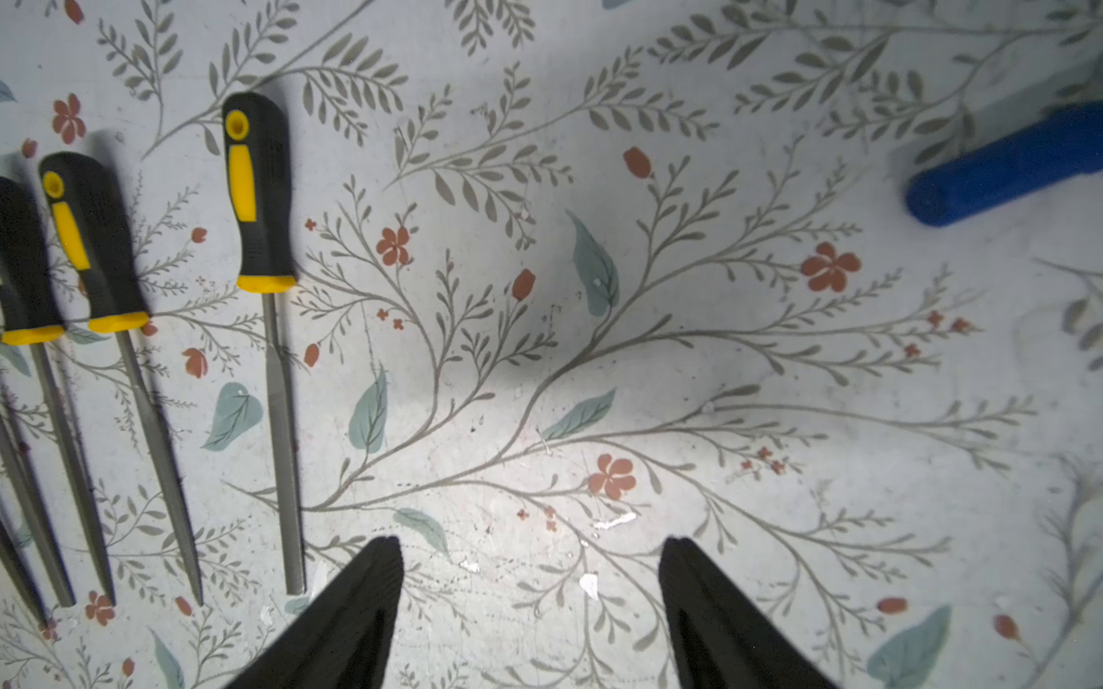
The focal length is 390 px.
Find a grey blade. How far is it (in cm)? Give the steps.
Pixel: (147, 412)
Edge pixels: (124, 330), (202, 589)
Span in the image = √((202 − 124)² + (589 − 330)²) = 270 px
Real span ≈ 10.9 cm
Distance = focal length × real span ÷ span in the image = 390 × 10.9 ÷ 270 = 15.7 cm
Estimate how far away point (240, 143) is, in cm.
12.9
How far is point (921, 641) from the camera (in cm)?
12.5
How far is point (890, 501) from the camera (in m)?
0.122
